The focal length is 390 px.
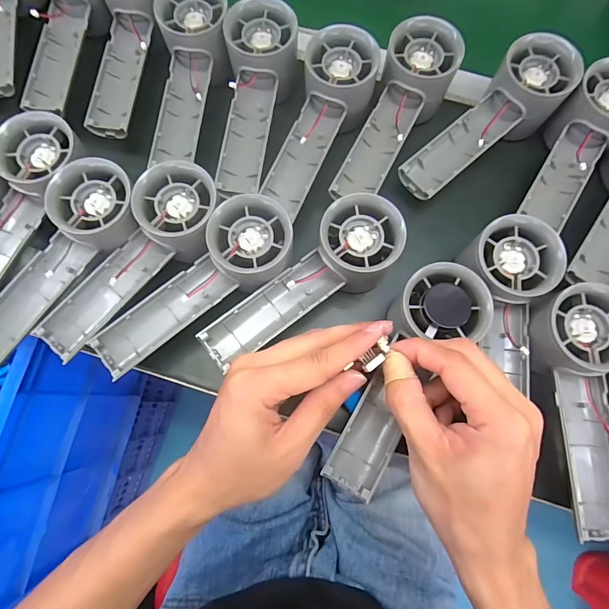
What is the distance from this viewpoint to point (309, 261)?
0.286m

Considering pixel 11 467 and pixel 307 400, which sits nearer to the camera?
pixel 307 400

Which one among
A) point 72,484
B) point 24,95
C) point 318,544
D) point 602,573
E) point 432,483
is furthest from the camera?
point 602,573

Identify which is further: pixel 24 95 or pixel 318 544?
pixel 318 544

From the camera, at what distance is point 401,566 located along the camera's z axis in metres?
0.377

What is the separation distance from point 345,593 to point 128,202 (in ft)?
1.228

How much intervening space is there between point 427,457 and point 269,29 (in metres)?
0.335

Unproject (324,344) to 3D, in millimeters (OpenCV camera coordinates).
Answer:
(12, 24, 229)

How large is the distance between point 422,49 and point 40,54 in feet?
1.037

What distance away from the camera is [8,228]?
296mm

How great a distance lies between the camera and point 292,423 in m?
0.224

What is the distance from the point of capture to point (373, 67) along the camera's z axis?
0.987 ft

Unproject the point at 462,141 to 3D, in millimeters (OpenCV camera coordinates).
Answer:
(128, -132, 317)

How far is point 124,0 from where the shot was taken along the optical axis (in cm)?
31.7

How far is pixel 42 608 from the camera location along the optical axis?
0.244 metres

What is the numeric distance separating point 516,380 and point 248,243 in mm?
209

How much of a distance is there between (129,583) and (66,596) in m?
0.039

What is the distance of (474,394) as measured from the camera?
0.202 m

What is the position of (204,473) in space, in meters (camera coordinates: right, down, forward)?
(-0.057, 0.097, 0.224)

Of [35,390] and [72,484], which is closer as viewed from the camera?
[35,390]

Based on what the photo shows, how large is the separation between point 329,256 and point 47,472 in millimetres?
477

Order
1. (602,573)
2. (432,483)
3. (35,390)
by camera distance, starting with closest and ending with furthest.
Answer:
(432,483)
(35,390)
(602,573)

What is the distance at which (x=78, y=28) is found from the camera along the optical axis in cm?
33.2
